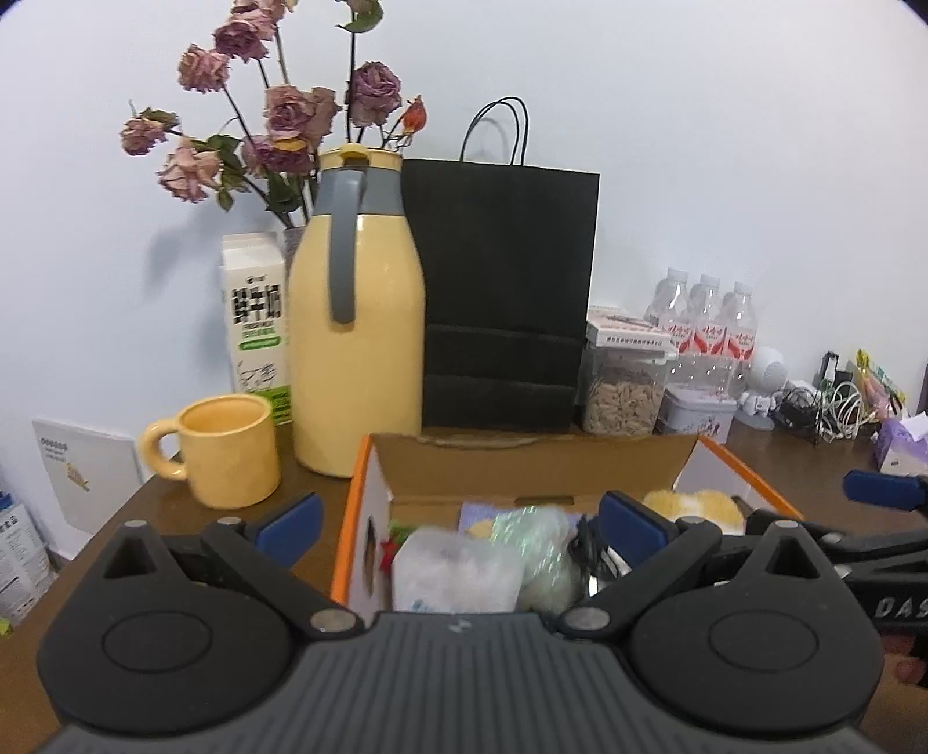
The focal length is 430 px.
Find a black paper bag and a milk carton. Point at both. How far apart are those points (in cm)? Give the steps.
Black paper bag: at (504, 236), depth ≈ 48.0 cm
Milk carton: at (253, 260), depth ≈ 43.5 cm
Difference in the image plane ≈ 28.7 cm
Depth difference = 48.0 - 43.5 = 4.5 cm
Straight-line distance = √(difference in the image plane² + depth difference²) = √(28.7² + 4.5²) = 29.1 cm
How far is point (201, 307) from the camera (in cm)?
61.3
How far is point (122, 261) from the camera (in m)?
0.582
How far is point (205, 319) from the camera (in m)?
0.619
